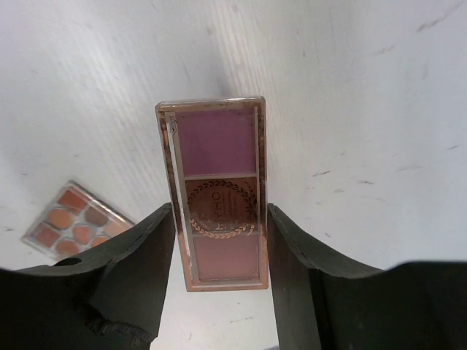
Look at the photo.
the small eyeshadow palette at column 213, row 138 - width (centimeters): 4.8
